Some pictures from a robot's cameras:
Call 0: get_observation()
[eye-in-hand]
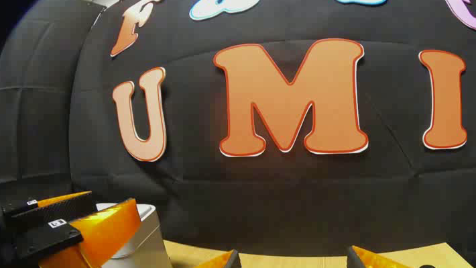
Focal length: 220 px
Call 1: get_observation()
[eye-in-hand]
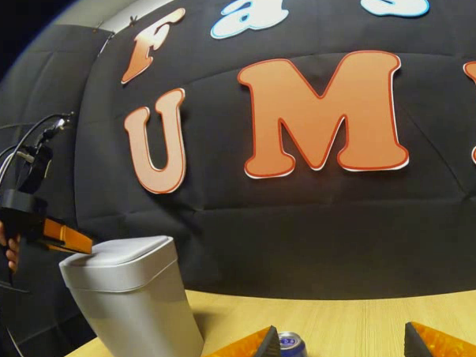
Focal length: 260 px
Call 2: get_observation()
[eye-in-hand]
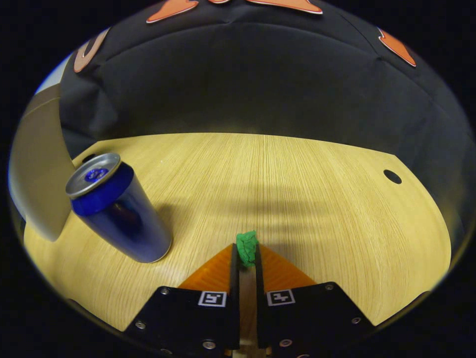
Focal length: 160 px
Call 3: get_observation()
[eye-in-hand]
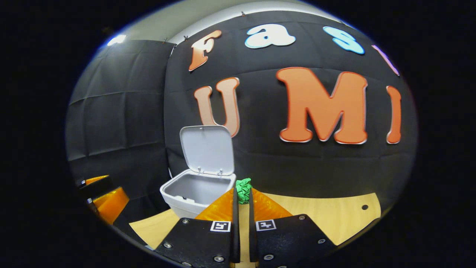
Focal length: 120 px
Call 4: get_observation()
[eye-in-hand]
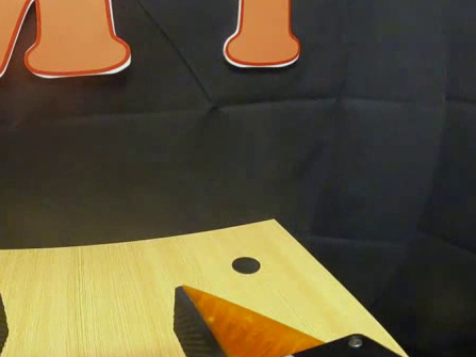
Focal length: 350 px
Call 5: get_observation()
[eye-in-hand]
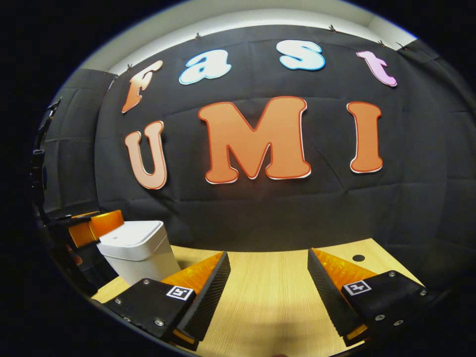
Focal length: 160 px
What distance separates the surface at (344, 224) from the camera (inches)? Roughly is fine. The camera sees the surface at (344, 224) at a depth of 21 inches.
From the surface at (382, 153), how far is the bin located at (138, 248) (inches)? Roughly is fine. The bin located at (138, 248) lies at a distance from the surface at (382, 153) of about 35 inches.
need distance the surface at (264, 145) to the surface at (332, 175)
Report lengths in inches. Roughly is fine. The surface at (264, 145) and the surface at (332, 175) sit about 11 inches from each other.
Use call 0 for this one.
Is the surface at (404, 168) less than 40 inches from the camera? yes
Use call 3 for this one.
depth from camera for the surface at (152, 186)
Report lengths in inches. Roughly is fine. The z-distance from the camera to the surface at (152, 186) is 25 inches.
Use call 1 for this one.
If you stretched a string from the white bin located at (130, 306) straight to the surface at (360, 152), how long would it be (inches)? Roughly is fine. As the crow flies, the white bin located at (130, 306) to the surface at (360, 152) is 22 inches.
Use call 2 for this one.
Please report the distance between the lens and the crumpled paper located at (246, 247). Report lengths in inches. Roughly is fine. Judging by eye, the crumpled paper located at (246, 247) is 5 inches from the camera.
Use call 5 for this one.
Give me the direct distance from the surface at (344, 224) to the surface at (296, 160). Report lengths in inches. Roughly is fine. The direct distance between the surface at (344, 224) and the surface at (296, 160) works out to 15 inches.
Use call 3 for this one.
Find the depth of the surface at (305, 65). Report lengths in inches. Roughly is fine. The camera sees the surface at (305, 65) at a depth of 13 inches.
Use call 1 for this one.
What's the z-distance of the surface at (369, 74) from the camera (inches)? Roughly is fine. The surface at (369, 74) lies at roughly 18 inches from the camera.
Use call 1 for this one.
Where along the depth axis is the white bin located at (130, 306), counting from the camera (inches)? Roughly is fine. Relative to the camera, the white bin located at (130, 306) sits at a depth of 14 inches.
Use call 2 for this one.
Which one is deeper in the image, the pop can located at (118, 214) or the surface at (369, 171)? Measured from the camera, the farther of the surface at (369, 171) and the pop can located at (118, 214) is the surface at (369, 171).
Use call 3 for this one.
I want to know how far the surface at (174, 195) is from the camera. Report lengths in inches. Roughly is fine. The z-distance from the camera to the surface at (174, 195) is 13 inches.
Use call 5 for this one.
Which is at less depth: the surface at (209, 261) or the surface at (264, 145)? Between the surface at (209, 261) and the surface at (264, 145), the lens is nearest to the surface at (209, 261).
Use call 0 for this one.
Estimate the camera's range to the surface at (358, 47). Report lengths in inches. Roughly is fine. The surface at (358, 47) lies at roughly 17 inches from the camera.
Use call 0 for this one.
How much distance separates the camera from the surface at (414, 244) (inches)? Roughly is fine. Measured from the camera, the surface at (414, 244) is 16 inches away.
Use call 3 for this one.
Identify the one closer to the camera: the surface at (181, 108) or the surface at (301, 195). Looking at the surface at (181, 108) and the surface at (301, 195), the camera sits closer to the surface at (301, 195).
